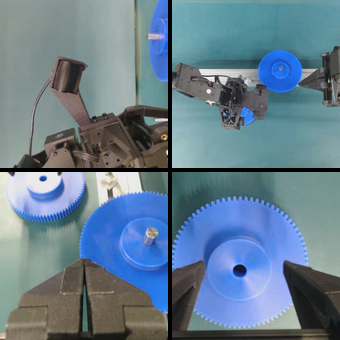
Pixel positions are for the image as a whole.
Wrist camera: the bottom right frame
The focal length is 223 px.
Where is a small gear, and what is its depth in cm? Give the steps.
Position in the image: (238, 265)
Endpoints: (210, 203), (273, 319)
Size in pixels = sqrt((273 - 210)^2 + (319 - 203)^2) = 132 px
Actual size: about 12.2 cm
Distance from the camera = focal length * actual size / size in pixels = 223 * 12.2 / 132 = 20.6 cm
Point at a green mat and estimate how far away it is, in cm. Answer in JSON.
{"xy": [325, 214], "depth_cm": 20.9}
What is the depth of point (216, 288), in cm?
19.3
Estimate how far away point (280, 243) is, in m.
0.20
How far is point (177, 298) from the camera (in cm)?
11.5
